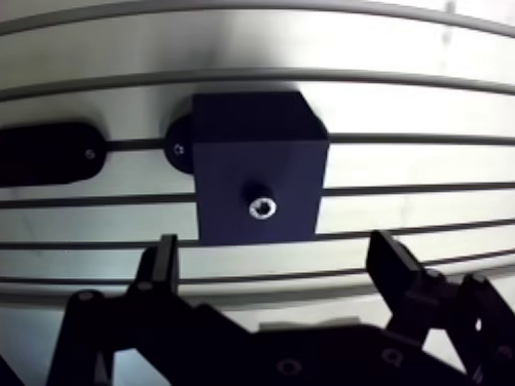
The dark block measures 74 millimetres across.
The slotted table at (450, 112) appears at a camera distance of 265 millimetres.
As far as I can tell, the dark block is 214 millimetres from the camera.
